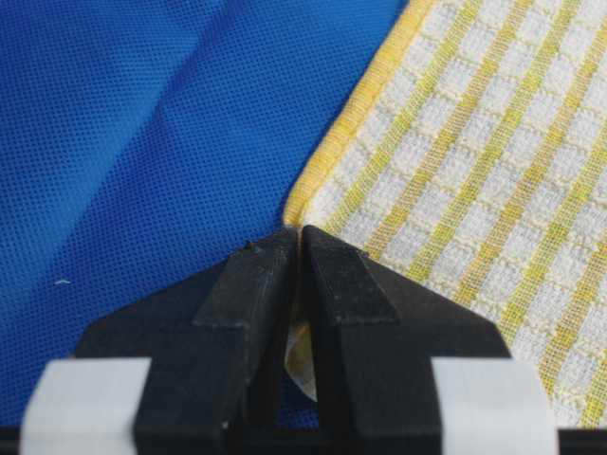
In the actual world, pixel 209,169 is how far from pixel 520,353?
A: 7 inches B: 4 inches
B

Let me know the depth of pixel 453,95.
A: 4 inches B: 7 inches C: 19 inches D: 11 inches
B

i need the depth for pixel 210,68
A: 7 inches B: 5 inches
A

